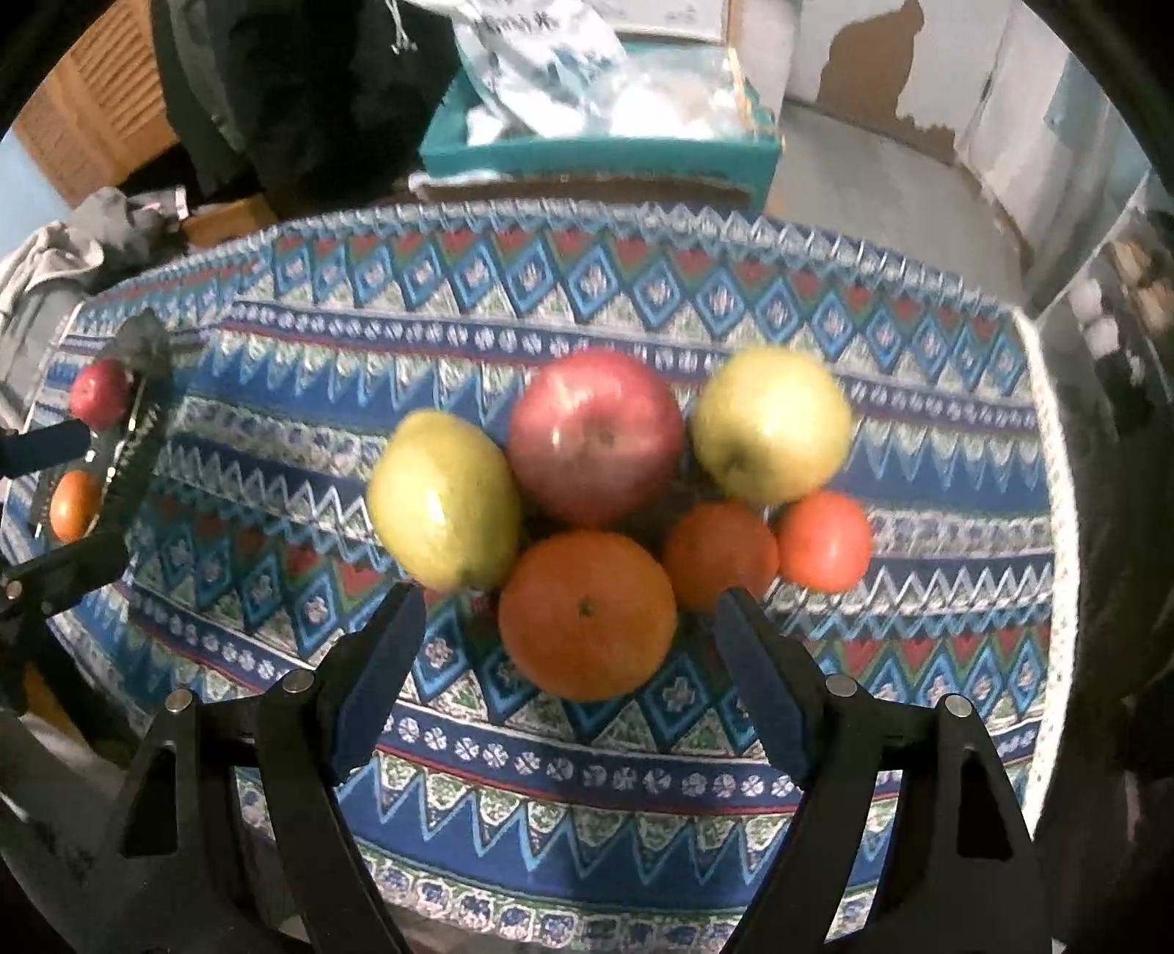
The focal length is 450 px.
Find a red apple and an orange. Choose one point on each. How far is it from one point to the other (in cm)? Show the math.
Red apple: pixel (596, 428), depth ≈ 16.2 cm
Orange: pixel (585, 610), depth ≈ 14.3 cm
Offset in the image plane ≈ 6.1 cm
Depth offset = 16.2 - 14.3 = 1.9 cm
Total distance = √(offset in the image plane² + depth offset²) = √(6.1² + 1.9²) = 6.4 cm
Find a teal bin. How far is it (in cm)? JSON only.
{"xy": [748, 160], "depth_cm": 32.0}
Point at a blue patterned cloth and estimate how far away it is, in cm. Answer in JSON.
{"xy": [629, 823], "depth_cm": 14.7}
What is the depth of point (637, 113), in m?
0.33
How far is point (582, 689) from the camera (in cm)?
14.4
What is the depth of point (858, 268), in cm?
21.8
